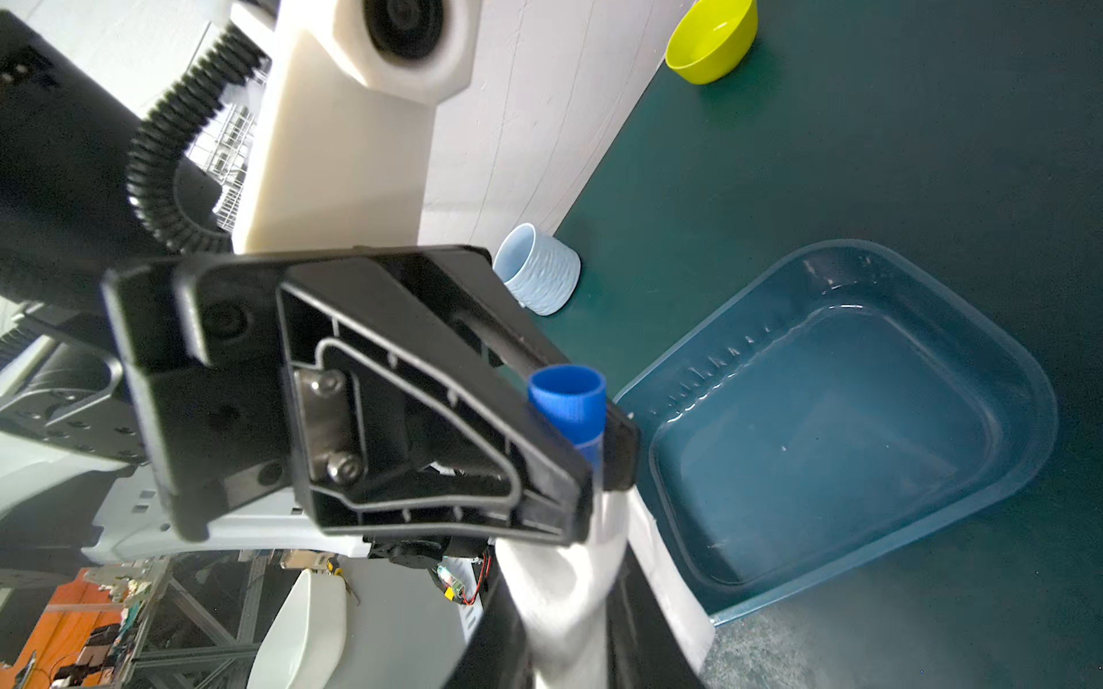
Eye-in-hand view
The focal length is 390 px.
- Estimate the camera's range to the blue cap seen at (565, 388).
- roughly 81 millimeters
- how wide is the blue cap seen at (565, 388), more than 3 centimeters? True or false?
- false
